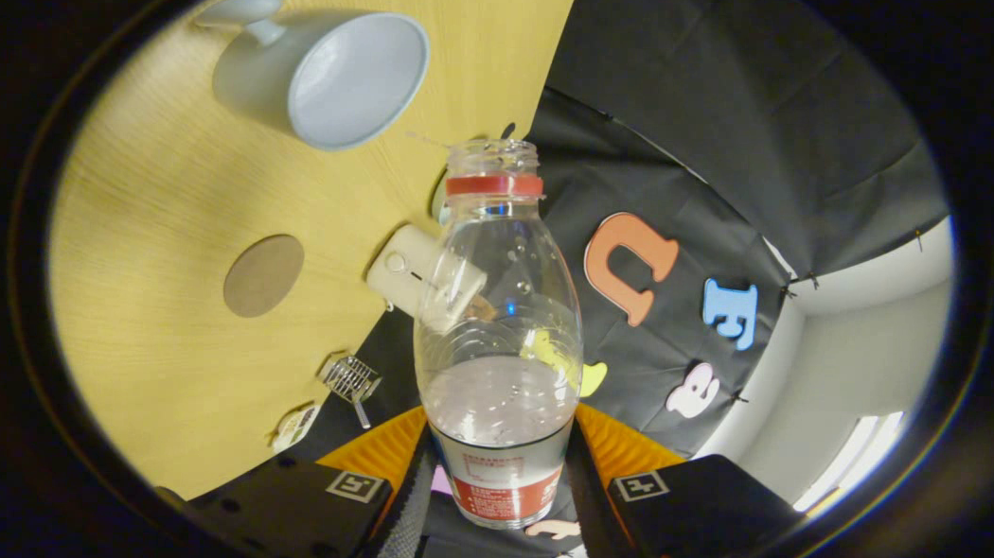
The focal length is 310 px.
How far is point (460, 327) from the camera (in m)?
0.09
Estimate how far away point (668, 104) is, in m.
0.72
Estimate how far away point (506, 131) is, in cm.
63.1
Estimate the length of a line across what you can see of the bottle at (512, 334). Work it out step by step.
Physical span ≈ 5.6 cm
Edges: (415, 334), (580, 334)
Span in the image = 580 − 415 = 165 px
